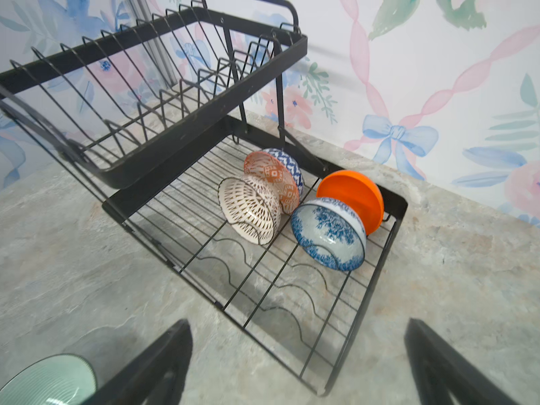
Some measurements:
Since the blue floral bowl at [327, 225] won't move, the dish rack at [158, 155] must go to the right in the image to meet it.
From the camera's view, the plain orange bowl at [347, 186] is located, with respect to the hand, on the right.
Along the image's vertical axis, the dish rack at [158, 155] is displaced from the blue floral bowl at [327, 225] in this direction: up.
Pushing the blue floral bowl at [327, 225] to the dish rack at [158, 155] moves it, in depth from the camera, closer
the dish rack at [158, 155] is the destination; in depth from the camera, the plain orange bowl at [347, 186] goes closer
